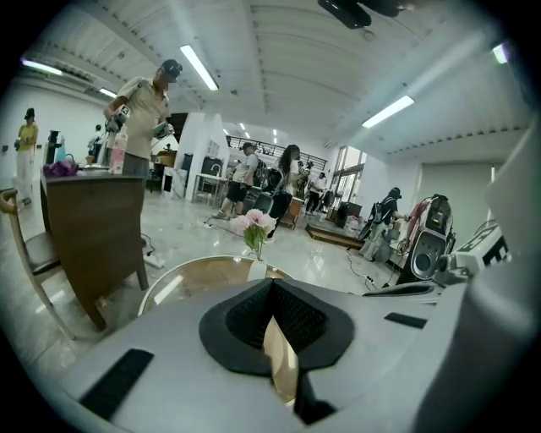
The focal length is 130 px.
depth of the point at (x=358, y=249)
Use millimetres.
Approx. 2767 millimetres
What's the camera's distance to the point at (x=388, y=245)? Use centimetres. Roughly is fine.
Approx. 221 centimetres
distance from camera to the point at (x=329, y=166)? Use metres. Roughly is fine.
Approx. 6.47 metres
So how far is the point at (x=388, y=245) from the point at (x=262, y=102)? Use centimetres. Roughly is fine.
Approx. 420 centimetres
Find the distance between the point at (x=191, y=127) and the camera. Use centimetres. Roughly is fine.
Approx. 299 centimetres
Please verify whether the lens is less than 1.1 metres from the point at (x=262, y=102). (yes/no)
No
